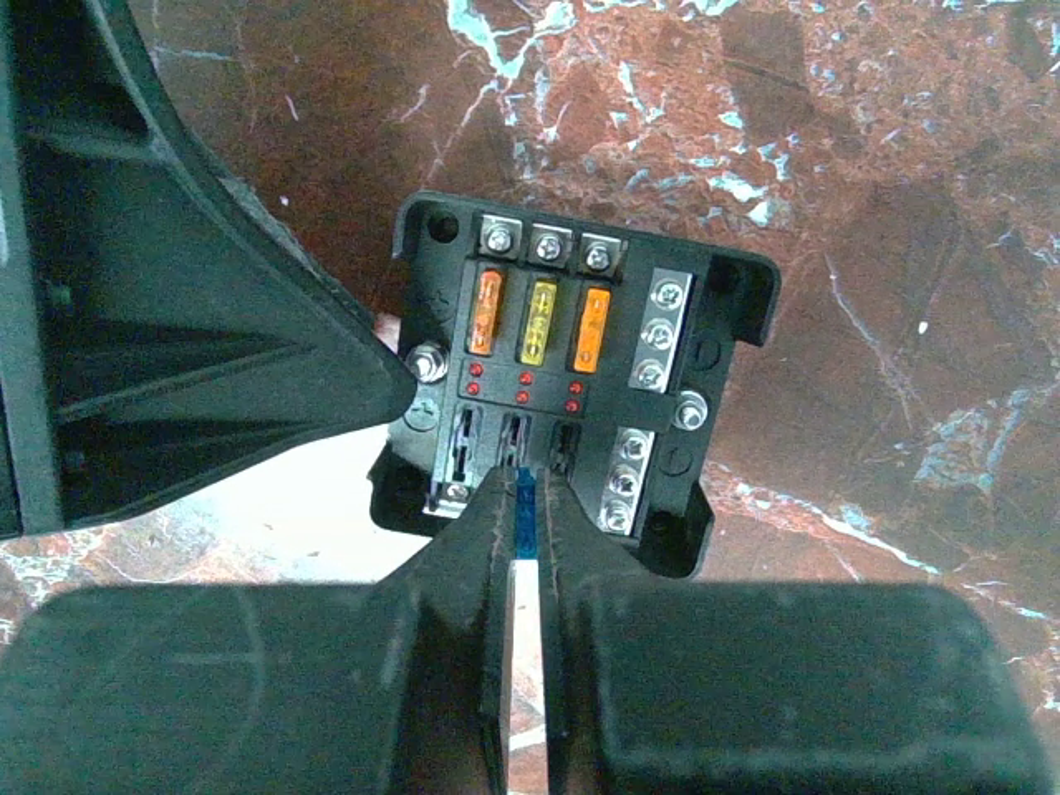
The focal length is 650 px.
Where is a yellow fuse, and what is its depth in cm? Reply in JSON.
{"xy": [542, 302], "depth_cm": 15.2}
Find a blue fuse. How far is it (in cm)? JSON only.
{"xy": [524, 484], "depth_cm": 14.3}
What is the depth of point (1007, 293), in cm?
17.7
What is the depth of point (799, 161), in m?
0.168
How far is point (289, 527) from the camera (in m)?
0.199
